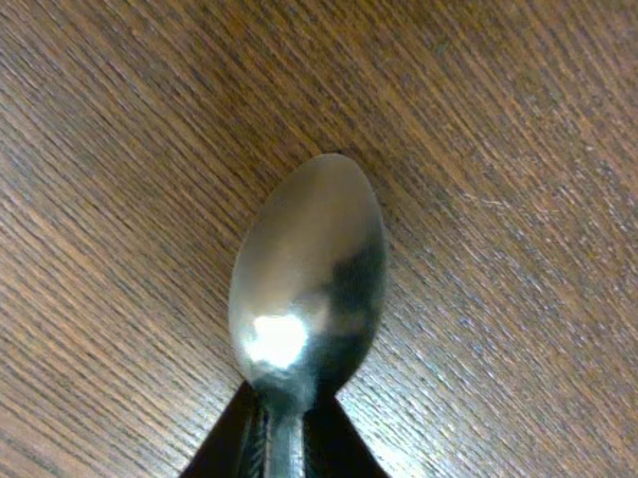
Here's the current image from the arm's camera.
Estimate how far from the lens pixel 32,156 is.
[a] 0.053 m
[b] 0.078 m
b
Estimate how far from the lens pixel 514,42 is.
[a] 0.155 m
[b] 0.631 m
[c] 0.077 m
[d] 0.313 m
c
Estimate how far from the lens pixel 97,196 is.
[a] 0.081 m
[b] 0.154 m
a
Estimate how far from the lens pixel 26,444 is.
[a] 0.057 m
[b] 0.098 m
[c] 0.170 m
b
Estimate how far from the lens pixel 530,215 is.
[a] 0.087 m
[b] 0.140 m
a
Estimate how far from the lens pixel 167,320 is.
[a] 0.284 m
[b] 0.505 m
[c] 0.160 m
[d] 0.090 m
d
